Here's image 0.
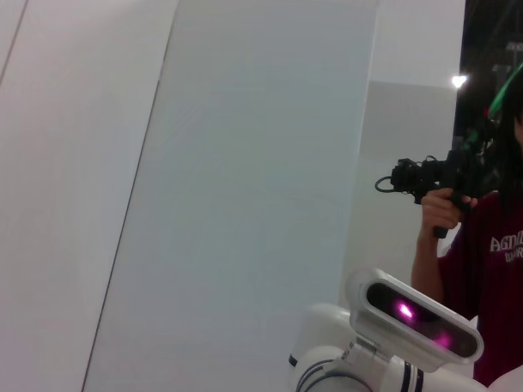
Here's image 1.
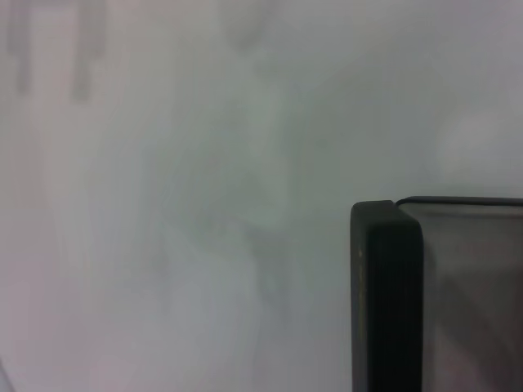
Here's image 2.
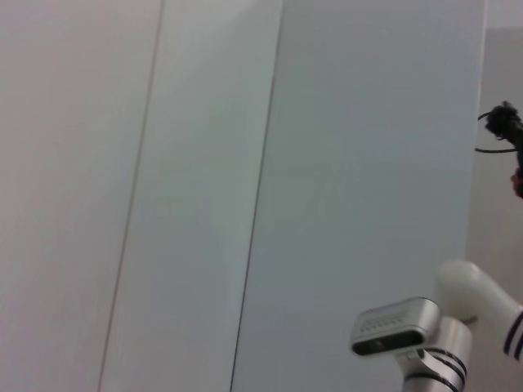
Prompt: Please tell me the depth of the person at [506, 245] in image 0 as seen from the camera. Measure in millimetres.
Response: Estimated at 911 mm.

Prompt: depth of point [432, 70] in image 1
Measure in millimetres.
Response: Looks like 232 mm.

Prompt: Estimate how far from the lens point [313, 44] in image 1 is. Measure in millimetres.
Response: About 255 mm.

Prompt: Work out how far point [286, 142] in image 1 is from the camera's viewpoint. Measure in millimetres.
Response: Estimated at 268 mm.

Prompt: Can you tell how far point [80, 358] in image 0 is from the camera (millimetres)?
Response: About 811 mm.

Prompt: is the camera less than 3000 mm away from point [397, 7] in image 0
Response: Yes.

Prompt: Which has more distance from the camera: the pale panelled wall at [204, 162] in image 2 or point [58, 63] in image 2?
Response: The pale panelled wall at [204, 162] in image 2 is further away.

